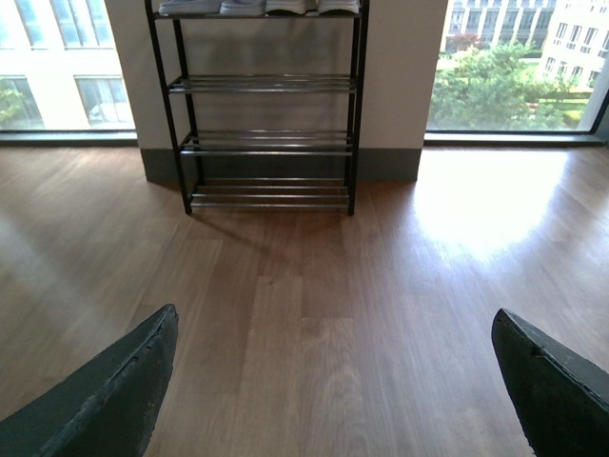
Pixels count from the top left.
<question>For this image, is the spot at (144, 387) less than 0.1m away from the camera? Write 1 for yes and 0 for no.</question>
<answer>1</answer>
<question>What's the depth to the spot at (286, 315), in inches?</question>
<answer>Approx. 31.6in</answer>
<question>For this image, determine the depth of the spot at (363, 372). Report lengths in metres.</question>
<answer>Approx. 0.685m</answer>
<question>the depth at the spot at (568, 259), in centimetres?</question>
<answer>Approx. 96.4cm</answer>
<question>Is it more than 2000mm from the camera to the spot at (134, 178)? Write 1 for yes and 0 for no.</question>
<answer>0</answer>
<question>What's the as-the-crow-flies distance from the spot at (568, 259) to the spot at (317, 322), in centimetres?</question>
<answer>Approx. 68.4cm</answer>
